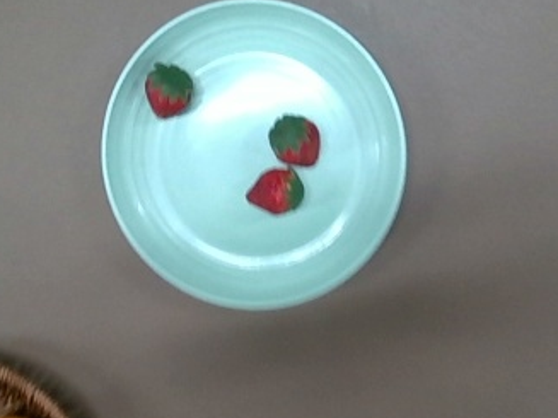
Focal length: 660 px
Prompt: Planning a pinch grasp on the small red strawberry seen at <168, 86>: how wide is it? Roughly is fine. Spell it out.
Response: one inch

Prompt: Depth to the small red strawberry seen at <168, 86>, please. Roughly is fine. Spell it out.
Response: sixteen inches

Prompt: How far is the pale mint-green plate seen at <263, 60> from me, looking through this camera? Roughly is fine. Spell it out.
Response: seventeen inches

